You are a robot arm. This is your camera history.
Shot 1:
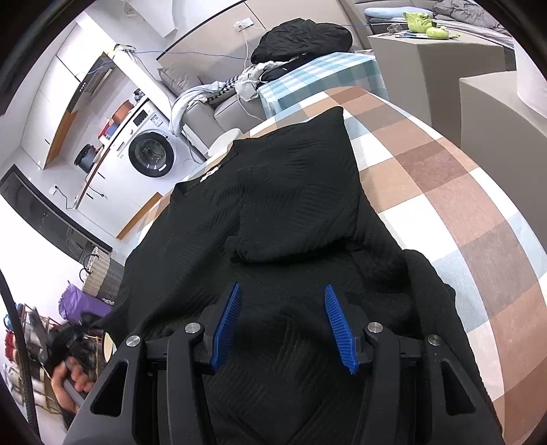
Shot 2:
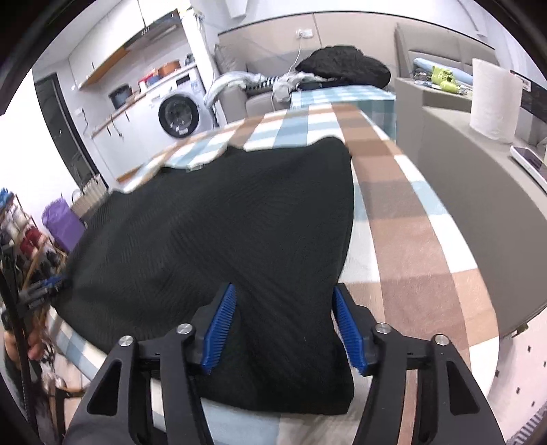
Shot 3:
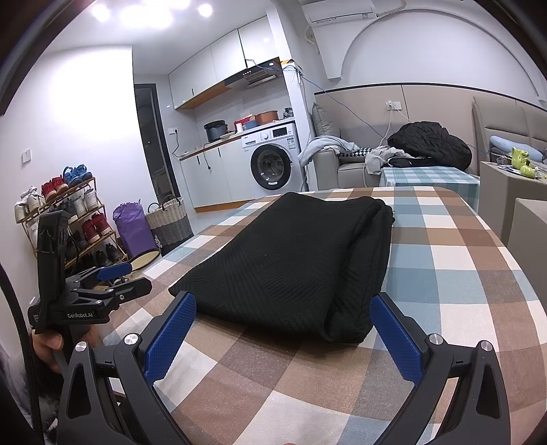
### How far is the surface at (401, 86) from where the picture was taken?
It's about 177 cm away.

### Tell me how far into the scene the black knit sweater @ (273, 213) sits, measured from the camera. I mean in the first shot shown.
26 cm, roughly.

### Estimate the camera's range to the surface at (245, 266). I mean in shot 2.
16 cm.

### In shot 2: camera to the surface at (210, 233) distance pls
That's 19 cm.

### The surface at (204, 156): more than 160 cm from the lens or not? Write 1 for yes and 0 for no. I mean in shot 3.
1

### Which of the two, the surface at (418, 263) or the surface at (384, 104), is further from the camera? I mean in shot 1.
The surface at (384, 104), I'd say.

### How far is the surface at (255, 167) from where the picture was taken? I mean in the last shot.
About 227 cm.

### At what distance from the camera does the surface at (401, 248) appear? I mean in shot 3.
29 cm or so.

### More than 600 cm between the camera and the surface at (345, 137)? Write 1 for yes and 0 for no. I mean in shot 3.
0

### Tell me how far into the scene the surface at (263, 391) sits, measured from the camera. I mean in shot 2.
The depth is 10 cm.

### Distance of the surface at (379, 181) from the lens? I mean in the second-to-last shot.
Maybe 23 cm.

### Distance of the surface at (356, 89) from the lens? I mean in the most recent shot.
Approximately 202 cm.

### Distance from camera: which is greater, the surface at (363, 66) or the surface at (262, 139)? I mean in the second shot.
The surface at (363, 66) is the farther one.

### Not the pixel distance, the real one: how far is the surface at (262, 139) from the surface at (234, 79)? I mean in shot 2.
Just about 151 cm.

